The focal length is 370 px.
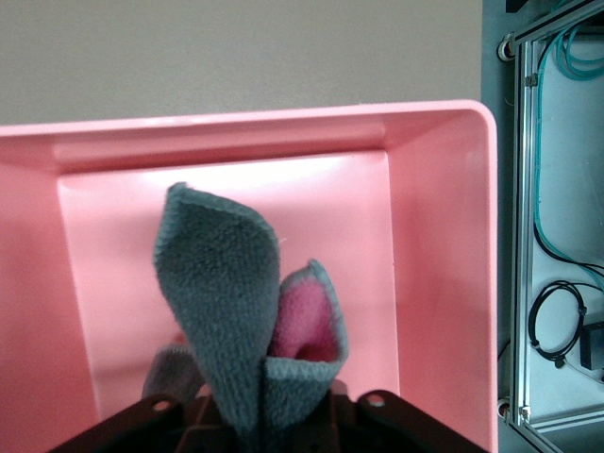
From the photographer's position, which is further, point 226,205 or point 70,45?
point 70,45

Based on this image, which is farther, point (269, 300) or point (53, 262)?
point (53, 262)

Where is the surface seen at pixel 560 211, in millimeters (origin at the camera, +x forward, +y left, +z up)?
(890, -629, 40)

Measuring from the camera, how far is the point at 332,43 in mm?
252

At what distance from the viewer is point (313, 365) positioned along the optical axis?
0.105 metres

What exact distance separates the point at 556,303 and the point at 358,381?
2.785 feet

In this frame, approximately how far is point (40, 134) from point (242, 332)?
0.101 metres

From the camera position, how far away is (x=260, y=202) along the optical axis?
0.250m

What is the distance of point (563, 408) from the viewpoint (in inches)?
37.41

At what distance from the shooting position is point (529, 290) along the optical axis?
0.890 metres

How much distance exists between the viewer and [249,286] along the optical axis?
11.0 cm

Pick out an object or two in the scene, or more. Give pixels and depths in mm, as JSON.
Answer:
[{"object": "cloth", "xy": [230, 311], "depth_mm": 105}, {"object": "open bin", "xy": [444, 282], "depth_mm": 213}]

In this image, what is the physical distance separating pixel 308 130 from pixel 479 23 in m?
0.189

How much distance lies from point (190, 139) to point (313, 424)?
0.127 meters

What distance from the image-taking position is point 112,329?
240 millimetres

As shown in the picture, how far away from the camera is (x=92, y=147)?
161mm

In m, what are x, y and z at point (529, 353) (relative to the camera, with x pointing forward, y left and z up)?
(0.916, -0.571, -0.318)

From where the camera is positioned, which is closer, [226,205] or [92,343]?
[226,205]
